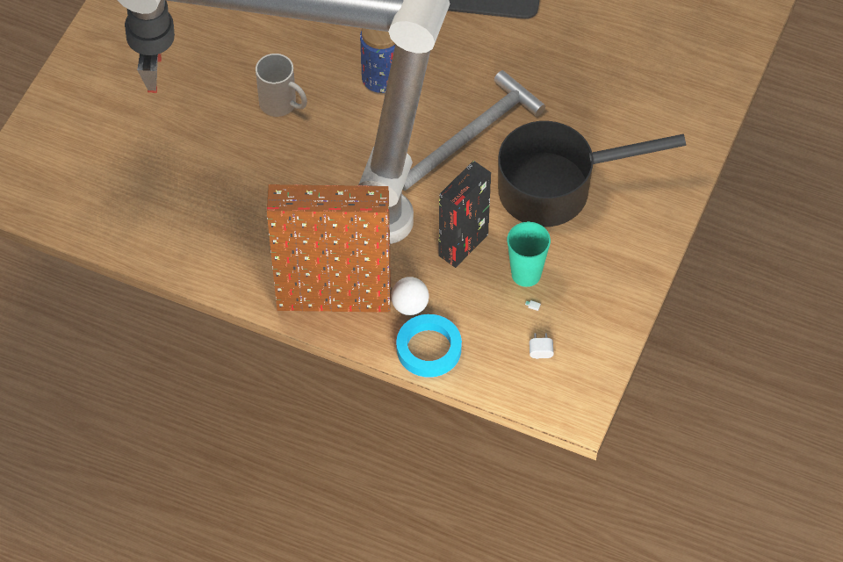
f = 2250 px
distance the mug near <277, 85> and the cup near <528, 252>
Report lengths in centimeters. Roughly is fine.

56 cm

Which is further into the scene, the spot at pixel <219, 327> or the pot near <556, 169>?

the spot at pixel <219, 327>

What is the distance between the camera and the spot at pixel <753, 245>, in centimeters? Roughly is fine.

509 cm

Depth reading at the cup near <528, 252>, in centimeters? Roughly is fine.

398 cm

Compute the depth of the mug near <277, 85> in camera coordinates. Report lengths in centimeters. Roughly is fine.

410 cm

